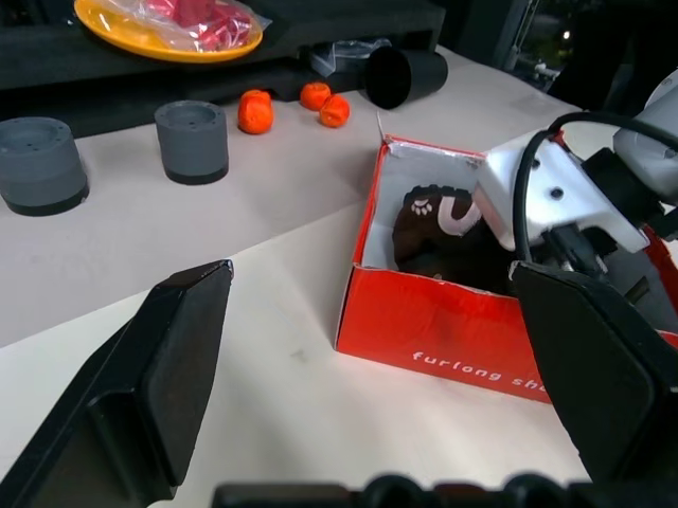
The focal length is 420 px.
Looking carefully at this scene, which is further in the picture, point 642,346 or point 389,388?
point 389,388

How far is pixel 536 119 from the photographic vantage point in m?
0.62

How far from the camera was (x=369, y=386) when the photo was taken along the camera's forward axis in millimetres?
267

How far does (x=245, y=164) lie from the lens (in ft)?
1.43

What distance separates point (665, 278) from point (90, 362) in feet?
1.01

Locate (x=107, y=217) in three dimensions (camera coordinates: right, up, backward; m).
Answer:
(-0.196, 0.032, -0.353)

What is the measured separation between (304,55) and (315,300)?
0.39 m

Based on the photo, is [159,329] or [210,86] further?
[210,86]

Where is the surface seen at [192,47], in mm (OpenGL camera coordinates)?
(-150, 216, -428)

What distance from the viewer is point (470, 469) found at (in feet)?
0.78

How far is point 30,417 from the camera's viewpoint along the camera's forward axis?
0.23 m

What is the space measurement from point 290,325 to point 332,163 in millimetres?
222

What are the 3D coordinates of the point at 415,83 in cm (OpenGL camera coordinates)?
(10.3, 22.6, -54.3)

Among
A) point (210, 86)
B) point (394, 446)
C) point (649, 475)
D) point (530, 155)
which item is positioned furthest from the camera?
point (210, 86)

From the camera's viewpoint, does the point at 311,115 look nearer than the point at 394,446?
No

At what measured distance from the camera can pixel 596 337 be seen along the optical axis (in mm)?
72

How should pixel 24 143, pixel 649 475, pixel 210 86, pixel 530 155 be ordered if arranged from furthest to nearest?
pixel 210 86 > pixel 24 143 > pixel 530 155 > pixel 649 475

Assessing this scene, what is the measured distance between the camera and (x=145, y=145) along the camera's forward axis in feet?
1.44

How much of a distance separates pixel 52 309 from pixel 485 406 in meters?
0.29

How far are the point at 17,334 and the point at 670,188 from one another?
380mm

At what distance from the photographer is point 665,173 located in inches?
7.72

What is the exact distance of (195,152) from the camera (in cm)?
38.0

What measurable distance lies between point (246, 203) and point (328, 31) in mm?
289
